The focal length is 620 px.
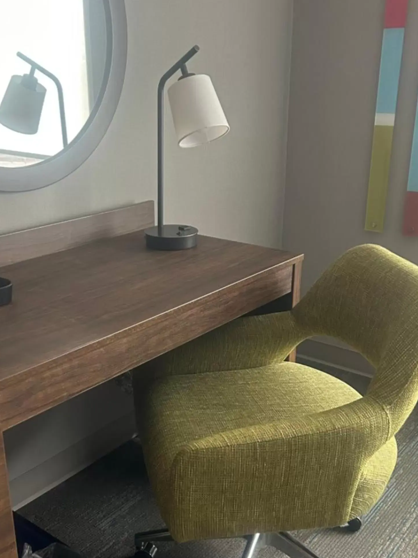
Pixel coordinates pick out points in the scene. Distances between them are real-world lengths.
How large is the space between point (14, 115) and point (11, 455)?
0.92 metres

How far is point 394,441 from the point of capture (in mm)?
1472

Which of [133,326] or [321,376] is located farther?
[321,376]

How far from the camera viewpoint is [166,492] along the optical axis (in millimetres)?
1189

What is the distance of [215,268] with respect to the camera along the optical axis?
62.3 inches

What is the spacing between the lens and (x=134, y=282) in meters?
1.45

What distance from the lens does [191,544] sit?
1.65 metres

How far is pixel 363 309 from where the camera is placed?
4.97 feet

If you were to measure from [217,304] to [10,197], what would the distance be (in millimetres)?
599

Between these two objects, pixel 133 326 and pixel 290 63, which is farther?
pixel 290 63

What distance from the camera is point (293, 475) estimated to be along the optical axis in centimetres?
116

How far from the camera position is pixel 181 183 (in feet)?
6.80

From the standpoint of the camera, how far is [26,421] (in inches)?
68.6

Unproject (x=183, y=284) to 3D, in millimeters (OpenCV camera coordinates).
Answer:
(-61, 13, 1453)

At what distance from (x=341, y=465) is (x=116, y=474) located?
0.98 meters

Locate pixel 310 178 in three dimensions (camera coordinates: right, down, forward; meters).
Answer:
(0.41, -0.40, 2.58)

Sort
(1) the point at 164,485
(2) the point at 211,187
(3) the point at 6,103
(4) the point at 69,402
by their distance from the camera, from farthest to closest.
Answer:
(2) the point at 211,187, (4) the point at 69,402, (3) the point at 6,103, (1) the point at 164,485

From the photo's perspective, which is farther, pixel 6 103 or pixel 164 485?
pixel 6 103

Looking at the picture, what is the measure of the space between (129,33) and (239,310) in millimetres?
862

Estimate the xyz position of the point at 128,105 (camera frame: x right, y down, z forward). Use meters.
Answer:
(-0.24, -0.50, 1.83)

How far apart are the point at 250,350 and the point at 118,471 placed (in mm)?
648

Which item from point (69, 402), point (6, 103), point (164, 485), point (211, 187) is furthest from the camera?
point (211, 187)

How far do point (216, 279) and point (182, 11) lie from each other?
3.05 ft
